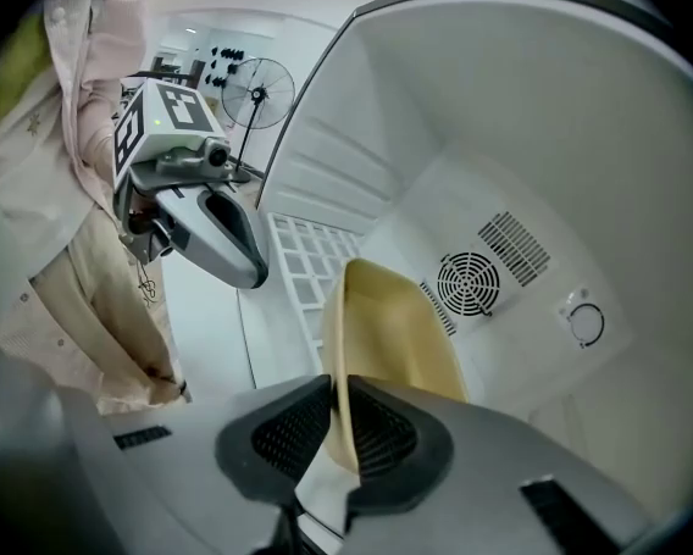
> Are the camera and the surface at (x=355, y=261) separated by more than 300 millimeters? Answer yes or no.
No.
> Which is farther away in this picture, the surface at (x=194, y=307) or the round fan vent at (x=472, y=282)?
The surface at (x=194, y=307).
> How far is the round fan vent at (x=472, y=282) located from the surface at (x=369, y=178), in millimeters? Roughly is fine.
Around 195 millimeters.
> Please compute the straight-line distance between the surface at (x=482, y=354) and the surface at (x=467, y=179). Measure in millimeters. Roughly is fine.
Around 232 millimeters.
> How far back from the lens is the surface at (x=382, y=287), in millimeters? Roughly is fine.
Around 178 millimeters.
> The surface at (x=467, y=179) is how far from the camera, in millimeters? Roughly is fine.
Around 213 millimeters.
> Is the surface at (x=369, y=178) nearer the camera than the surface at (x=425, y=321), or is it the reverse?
The surface at (x=425, y=321).
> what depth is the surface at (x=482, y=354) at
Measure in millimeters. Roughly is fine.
Around 192 millimeters.
